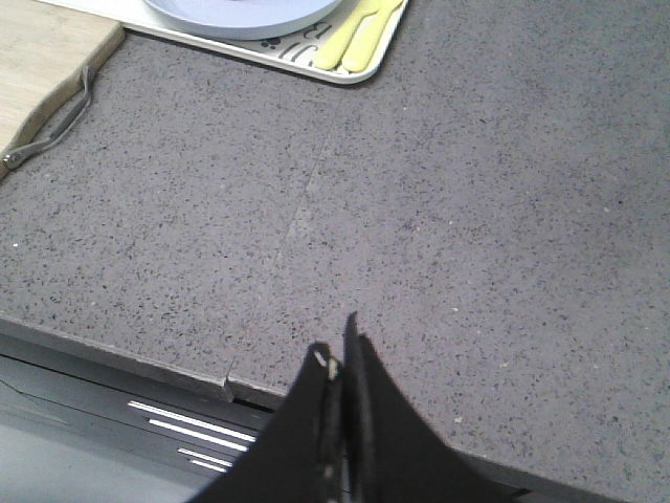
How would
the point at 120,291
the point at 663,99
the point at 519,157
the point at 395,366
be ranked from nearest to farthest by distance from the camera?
1. the point at 395,366
2. the point at 120,291
3. the point at 519,157
4. the point at 663,99

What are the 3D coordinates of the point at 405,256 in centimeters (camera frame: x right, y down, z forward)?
(5.3, 1.2, 36.8)

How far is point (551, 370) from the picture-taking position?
32.5cm

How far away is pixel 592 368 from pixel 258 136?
0.969 ft

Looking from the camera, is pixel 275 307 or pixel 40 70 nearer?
pixel 275 307

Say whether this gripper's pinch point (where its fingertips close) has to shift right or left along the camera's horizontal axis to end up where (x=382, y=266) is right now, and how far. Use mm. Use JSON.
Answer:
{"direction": "right", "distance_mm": 33}

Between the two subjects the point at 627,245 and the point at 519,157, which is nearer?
the point at 627,245

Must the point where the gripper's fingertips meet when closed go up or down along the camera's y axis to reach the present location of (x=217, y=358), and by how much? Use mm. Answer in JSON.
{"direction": "down", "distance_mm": 42}

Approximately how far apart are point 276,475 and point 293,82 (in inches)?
16.99

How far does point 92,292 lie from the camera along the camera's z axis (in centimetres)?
34.4

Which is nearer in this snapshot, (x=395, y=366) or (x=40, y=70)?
(x=395, y=366)

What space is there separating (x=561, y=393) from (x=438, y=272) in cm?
10.6

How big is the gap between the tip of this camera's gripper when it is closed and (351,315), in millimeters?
215

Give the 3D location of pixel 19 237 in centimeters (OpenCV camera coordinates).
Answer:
(-22.0, -0.1, 36.6)

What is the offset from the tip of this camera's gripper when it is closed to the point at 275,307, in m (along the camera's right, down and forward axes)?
(-0.040, 0.013, 0.226)

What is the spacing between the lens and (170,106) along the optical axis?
44.1cm

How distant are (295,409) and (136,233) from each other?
0.318 meters

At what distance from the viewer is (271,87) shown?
458 mm

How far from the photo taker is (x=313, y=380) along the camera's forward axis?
93mm

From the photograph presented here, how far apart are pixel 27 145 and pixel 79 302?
0.506 ft

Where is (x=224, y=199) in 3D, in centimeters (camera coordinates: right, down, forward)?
(-8.1, -3.0, 38.9)

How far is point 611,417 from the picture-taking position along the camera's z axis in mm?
310

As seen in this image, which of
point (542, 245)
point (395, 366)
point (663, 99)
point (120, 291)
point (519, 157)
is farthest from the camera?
point (663, 99)

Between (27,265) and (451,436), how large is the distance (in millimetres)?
298

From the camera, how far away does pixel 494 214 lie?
15.37 inches

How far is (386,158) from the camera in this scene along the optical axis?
1.371 ft

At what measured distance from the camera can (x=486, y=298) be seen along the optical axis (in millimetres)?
352
